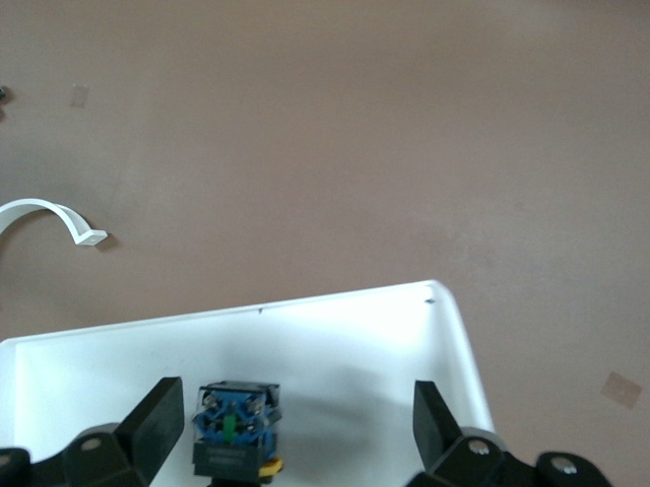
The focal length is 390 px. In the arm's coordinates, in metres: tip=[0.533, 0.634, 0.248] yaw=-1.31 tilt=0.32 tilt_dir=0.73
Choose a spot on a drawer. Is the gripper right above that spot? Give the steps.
Drawer: pixel (355, 344)
Spot straight below the gripper: (319, 371)
Gap right in the image: about 0.020 m
Gap up in the image: about 0.014 m
Image right, in the arm's axes = (cos(yaw), sin(yaw)) = (cos(-1.31), sin(-1.31)) = (0.258, -0.966)
Image up, in the arm's axes = (-sin(yaw), cos(yaw)) = (0.966, 0.258)
Move = gap right * image right + gap up * image up = 0.020 * (0.258, -0.966) + 0.014 * (0.966, 0.258) = (0.019, -0.016) m
Target = tip + move = (0.533, 0.634) + (0.019, -0.016) = (0.552, 0.618) m
Distance to move = sqrt(0.019^2 + (-0.016)^2) = 0.025 m
Lined up (within 0.02 m)? 0.025 >= 0.02, so no
